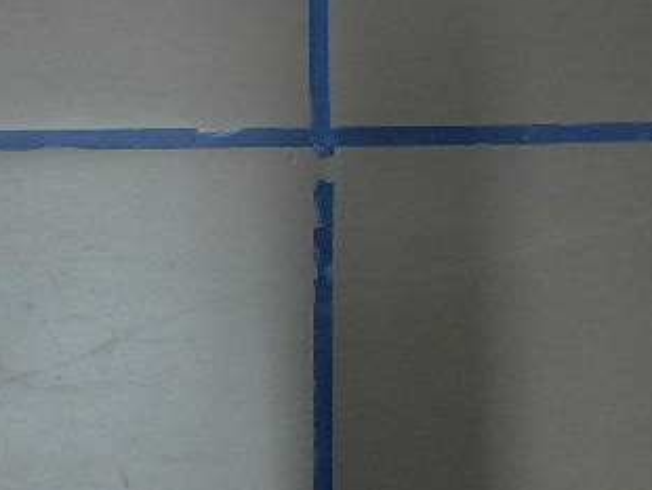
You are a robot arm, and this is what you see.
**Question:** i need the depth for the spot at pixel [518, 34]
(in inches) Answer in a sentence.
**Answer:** The depth of the spot at pixel [518, 34] is 19.4 in.

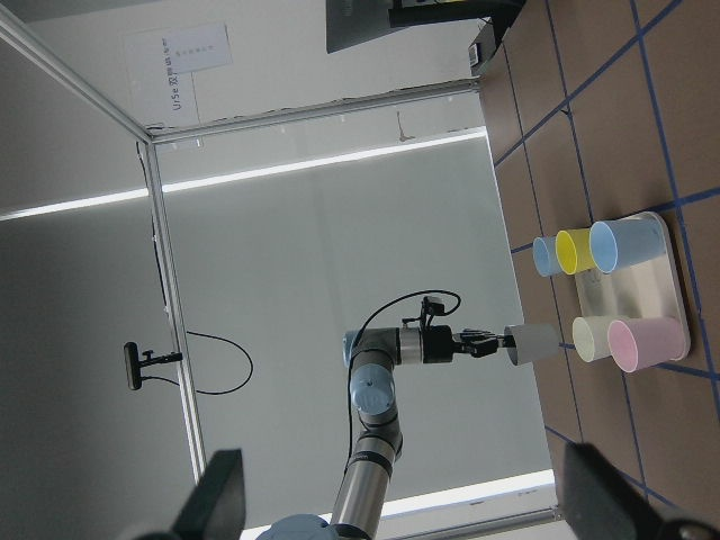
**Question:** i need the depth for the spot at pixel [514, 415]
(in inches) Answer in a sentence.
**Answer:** The depth of the spot at pixel [514, 415] is 89.6 in.

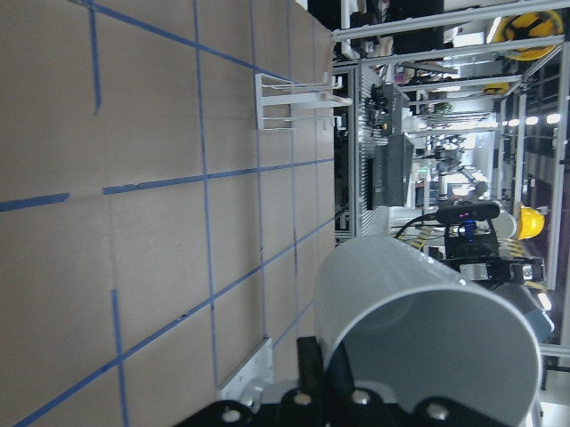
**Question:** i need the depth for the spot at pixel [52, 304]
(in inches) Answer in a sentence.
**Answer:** The depth of the spot at pixel [52, 304] is 20.1 in.

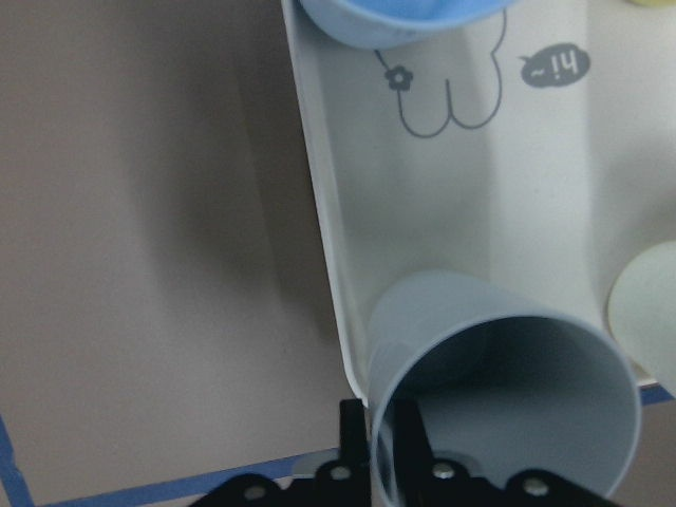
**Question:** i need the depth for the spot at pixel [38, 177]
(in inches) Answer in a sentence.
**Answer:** The depth of the spot at pixel [38, 177] is 7.3 in.

